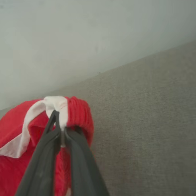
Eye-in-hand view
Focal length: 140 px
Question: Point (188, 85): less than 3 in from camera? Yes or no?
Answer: no

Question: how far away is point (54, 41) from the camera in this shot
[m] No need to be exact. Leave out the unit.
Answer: 0.42

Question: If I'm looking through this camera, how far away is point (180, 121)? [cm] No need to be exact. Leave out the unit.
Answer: 17

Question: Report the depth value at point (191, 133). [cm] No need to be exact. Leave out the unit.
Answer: 16

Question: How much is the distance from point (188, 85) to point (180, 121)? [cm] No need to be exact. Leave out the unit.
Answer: 5

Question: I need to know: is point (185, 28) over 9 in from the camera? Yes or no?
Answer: yes

